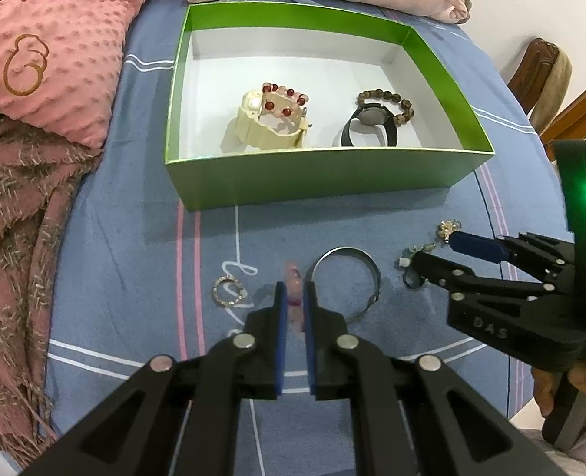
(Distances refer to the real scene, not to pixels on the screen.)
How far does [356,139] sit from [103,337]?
0.938 ft

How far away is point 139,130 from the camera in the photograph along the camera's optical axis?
207 mm

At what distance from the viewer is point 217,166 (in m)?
0.144

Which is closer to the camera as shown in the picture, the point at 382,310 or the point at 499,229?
the point at 382,310

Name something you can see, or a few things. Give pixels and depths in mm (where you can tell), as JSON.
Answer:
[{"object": "red bead bracelet", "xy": [286, 98]}, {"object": "brown bead bracelet", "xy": [389, 104]}, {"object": "cream watch", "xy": [269, 126]}, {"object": "blue bedspread", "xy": [128, 224], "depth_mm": 184}, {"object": "silver bangle", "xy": [347, 282]}, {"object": "small rhinestone ring", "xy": [230, 291]}]

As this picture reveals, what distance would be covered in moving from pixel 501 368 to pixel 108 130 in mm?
483

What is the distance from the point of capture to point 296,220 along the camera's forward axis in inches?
8.35

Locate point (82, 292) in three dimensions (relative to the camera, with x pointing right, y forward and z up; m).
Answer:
(-0.167, 0.161, -0.047)

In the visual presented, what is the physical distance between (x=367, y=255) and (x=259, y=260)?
87 millimetres

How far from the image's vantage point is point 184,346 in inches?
6.68

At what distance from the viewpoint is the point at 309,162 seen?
16.1 cm

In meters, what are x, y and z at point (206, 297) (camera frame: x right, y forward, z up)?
(-0.062, 0.183, -0.044)

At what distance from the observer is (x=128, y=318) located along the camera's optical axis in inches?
6.53

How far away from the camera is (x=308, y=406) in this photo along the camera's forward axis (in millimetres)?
172

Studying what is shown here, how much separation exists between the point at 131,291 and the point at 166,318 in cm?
3.4

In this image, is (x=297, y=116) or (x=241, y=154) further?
(x=297, y=116)

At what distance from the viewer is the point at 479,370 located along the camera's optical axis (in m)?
0.203
